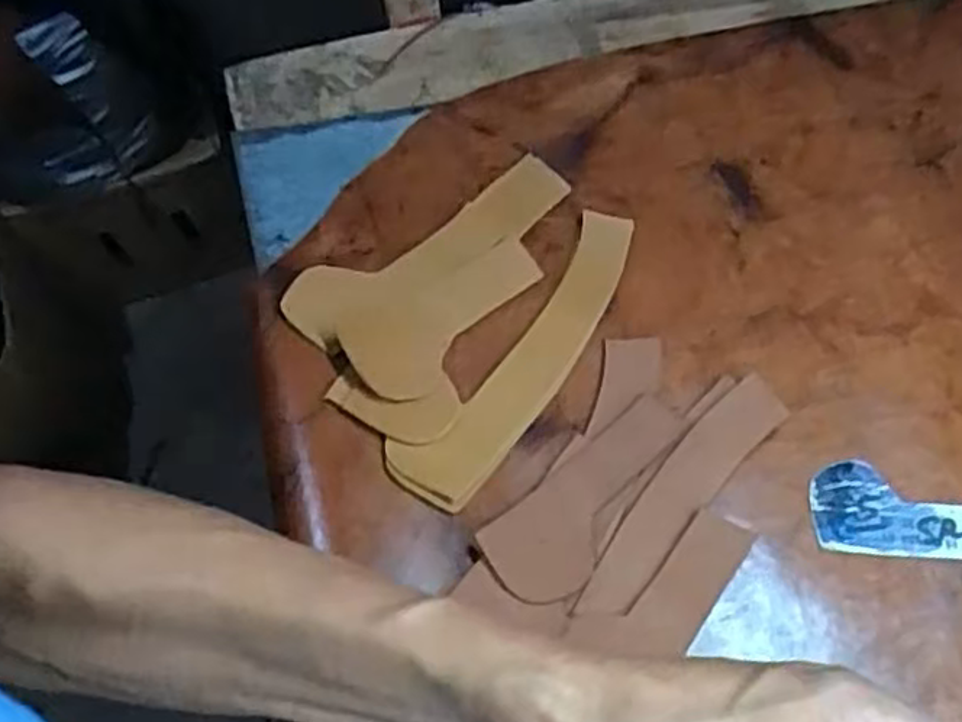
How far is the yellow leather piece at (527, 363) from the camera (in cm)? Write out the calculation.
Opposite edges: (633, 229), (408, 491)
Real size ≈ 20.3 cm
Apparent size = √((633 − 408)² + (491 − 229)²) = 345 px
Focal length ≈ 940 px
Distance from the camera = focal length × real size ÷ apparent size = 940 × 20.3 ÷ 345 = 55.3 cm
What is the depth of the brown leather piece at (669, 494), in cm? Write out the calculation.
Opposite edges: (767, 385), (578, 613)
Real size ≈ 16.1 cm
Apparent size = √((767 − 578)² + (613 − 385)²) = 296 px
Distance from the camera = focal length × real size ÷ apparent size = 940 × 16.1 ÷ 296 = 51.1 cm
